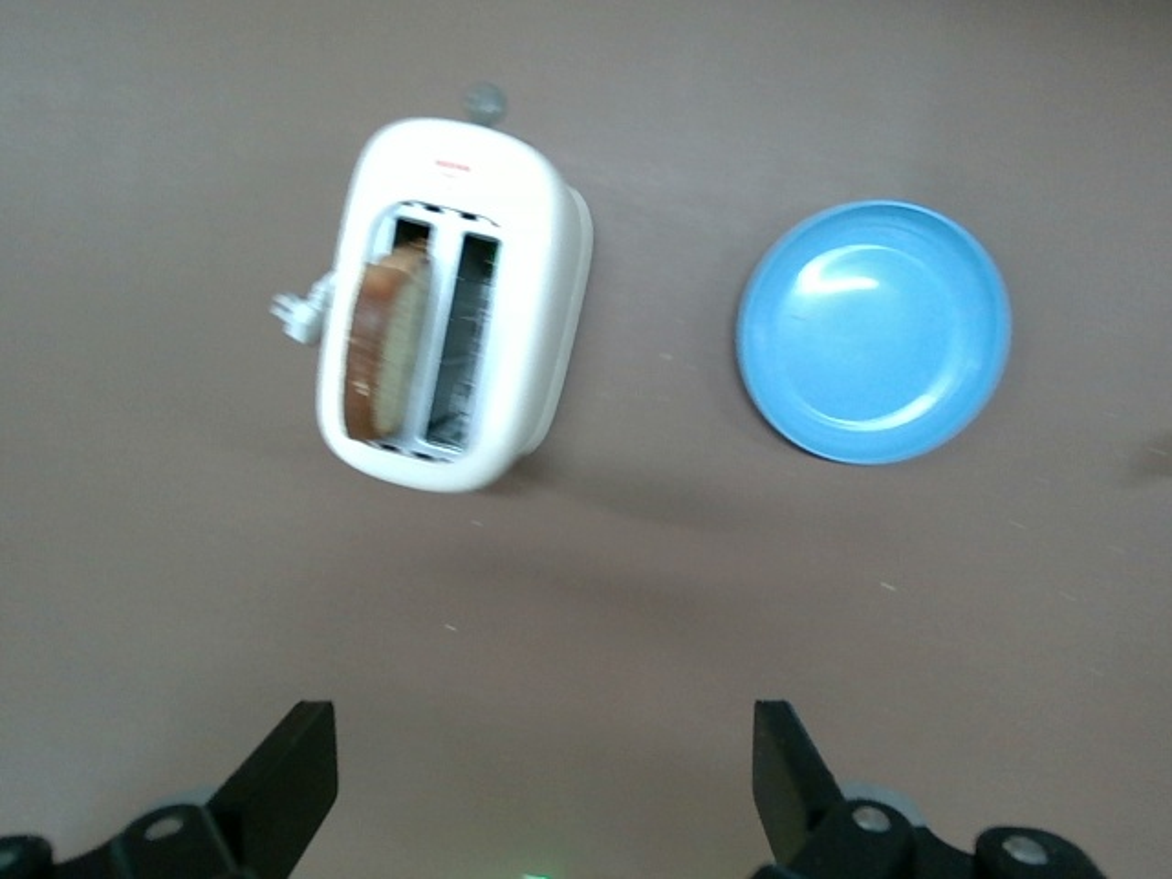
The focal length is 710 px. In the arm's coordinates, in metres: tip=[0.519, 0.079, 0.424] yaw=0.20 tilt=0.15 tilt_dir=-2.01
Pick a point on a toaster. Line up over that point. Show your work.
Toaster: pixel (531, 238)
Going straight down, the gripper lands at: (626, 413)
Offset right in the picture ≈ -0.045 m
Offset up in the picture ≈ 0.129 m
Picture right, in the arm's axes = (cos(yaw), sin(yaw)) = (cos(0.20), sin(0.20)) = (0.980, 0.199)
Picture up, in the arm's axes = (-sin(yaw), cos(yaw)) = (-0.199, 0.980)
Move = offset right · picture right + offset up · picture up = -0.045 · (0.980, 0.199) + 0.129 · (-0.199, 0.980) = (-0.070, 0.117) m
New position = tip + move = (0.519, 0.079) + (-0.070, 0.117) = (0.449, 0.196) m
Distance to move = √((-0.070)² + 0.117²) = 0.136 m
Already lined up (within 0.02 m)? 0.136 ≥ 0.02, so no
